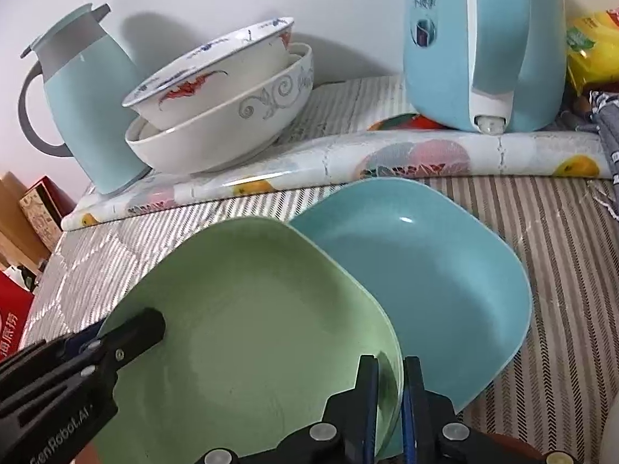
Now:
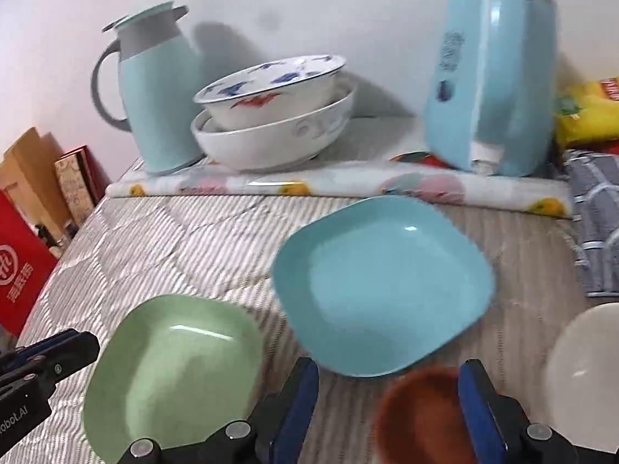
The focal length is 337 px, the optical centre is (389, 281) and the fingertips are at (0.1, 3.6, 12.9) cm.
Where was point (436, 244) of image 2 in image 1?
[444, 236]
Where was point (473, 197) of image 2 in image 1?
[481, 165]
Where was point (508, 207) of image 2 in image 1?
[528, 172]
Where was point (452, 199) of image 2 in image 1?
[454, 171]
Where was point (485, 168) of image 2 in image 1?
[491, 125]
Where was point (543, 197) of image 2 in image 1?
[571, 155]
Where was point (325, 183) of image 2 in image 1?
[287, 173]
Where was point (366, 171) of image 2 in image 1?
[337, 148]
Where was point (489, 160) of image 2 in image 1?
[496, 114]
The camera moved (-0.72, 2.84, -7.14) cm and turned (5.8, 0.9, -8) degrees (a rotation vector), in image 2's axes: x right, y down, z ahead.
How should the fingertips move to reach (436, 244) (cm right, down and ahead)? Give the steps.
Match in image 1: (444, 236)
Lens distortion: small
Corrected for the turn = (444, 236) rotated by (-5.8, -0.9, 8) degrees = (442, 278)
Disparity in y = 278 − 244 = 34 px
Pixels from centre = 278 − 281 = -3 px
Depth = (focal length × move down − pixels from centre × move ahead) ÷ disparity = (337 × 2.84 − (-3) × (-7.14)) ÷ 34 = (957.08 − 21.42) ÷ 34 = 935.66 ÷ 34 = 27.5 cm
Right of the camera = (x − centre x) × depth ÷ focal length = (436 − 389) × 27.5 ÷ 337 = 3.8 cm
Down from the camera = (y − centre y) × depth ÷ focal length = (244 − 281) × 27.5 ÷ 337 = -3.0 cm
From the fingertips = (right, down, depth) − fingertips = (3.8, -3.0, 27.5) − (0.1, 3.6, 12.9) = (3.7, -6.6, 14.6) cm
Between the fingers? no
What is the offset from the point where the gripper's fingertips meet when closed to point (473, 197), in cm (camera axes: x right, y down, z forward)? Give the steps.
Match in image 1: (481, 165)
Lens distortion: too large to triangulate
Depth ≈ 29.8 cm
Right of the camera ≈ 7.8 cm
Down from the camera ≈ -7.7 cm
From the fingertips = (right, down, depth) − fingertips = (7.8, -7.7, 29.8) − (0.1, 3.6, 12.9) = (7.7, -11.3, 16.9) cm
Between the fingers? no
